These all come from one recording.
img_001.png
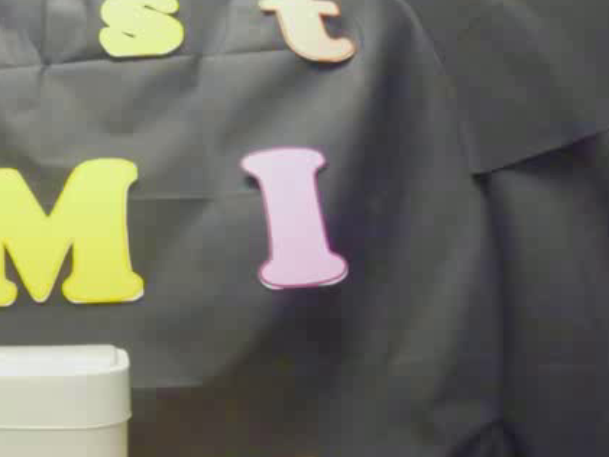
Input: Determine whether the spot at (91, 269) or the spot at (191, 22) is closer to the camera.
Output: spot at (91, 269)
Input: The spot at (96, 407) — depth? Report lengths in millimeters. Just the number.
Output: 282
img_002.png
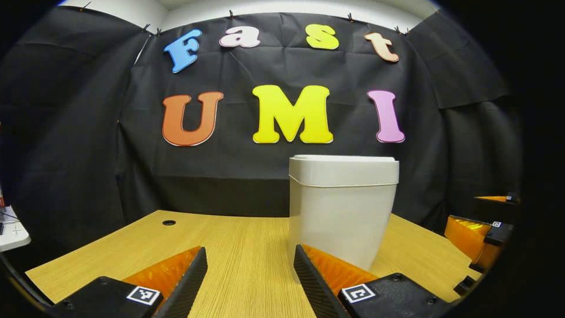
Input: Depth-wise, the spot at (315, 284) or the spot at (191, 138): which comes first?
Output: spot at (315, 284)
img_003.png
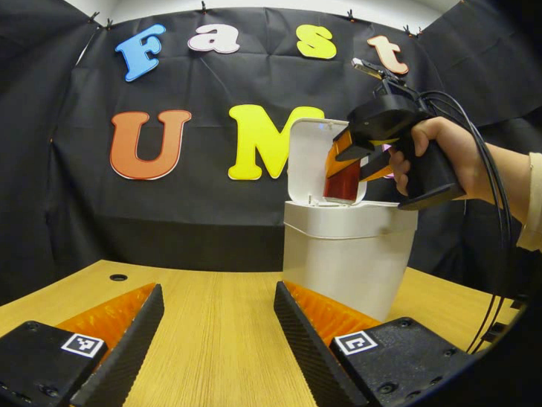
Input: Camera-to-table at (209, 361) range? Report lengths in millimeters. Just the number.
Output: 263
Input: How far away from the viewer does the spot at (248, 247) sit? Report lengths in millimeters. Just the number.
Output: 723
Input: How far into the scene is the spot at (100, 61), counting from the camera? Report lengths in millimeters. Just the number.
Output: 617
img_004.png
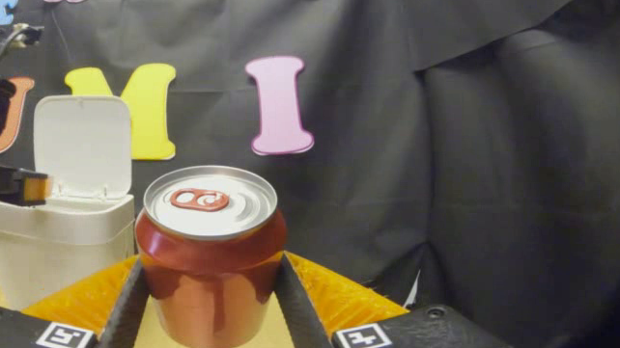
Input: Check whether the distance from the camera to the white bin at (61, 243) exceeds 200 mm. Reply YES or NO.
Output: YES
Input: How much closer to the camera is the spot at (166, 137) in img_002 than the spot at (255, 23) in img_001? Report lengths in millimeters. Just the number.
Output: 331
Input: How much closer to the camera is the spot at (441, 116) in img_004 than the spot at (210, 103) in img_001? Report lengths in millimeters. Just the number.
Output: 160
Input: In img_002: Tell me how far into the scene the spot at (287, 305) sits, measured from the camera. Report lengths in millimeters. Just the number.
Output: 212
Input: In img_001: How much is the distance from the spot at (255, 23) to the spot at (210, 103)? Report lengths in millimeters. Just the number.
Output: 290
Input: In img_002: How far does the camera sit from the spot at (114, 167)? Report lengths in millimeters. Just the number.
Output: 610
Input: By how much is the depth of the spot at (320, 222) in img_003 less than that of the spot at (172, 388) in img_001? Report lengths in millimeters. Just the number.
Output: 464
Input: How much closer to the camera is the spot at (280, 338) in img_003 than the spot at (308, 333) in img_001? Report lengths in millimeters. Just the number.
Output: 495
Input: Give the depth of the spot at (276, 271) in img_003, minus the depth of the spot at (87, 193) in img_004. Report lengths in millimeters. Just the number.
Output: 302
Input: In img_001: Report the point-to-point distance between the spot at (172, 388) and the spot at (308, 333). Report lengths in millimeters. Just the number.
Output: 274
